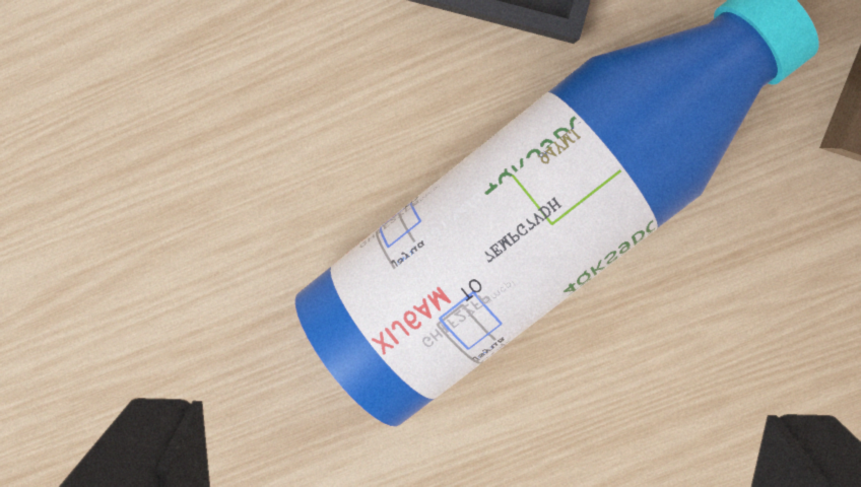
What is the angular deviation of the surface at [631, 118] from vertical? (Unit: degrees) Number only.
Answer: 71
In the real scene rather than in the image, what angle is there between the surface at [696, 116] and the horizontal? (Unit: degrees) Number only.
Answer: 24
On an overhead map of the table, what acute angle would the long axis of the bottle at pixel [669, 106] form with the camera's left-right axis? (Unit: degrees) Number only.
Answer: 39
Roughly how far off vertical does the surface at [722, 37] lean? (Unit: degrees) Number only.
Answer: 48
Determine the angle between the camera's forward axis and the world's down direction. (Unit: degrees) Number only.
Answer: 8
